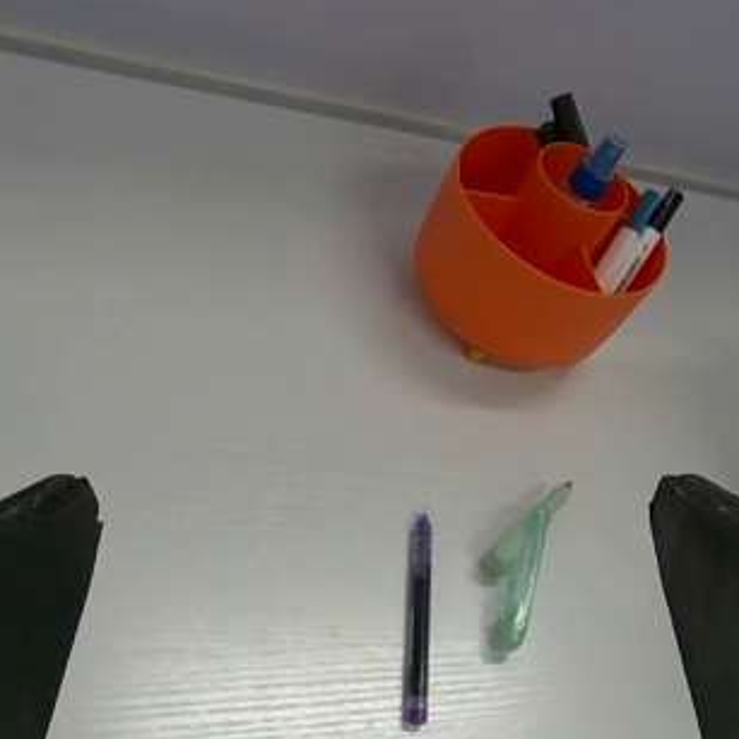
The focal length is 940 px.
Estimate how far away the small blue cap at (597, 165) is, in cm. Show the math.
Actual span ≈ 4.3 cm
Edge pixels: (578, 199), (616, 135)
Apparent span = √((616 - 578)² + (199 - 135)²) = 74 px
Distance = focal length × actual span / apparent span = 940 × 4.3 / 74 = 54.6 cm
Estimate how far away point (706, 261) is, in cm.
78.2
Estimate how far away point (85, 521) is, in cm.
14.8
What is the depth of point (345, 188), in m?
0.661
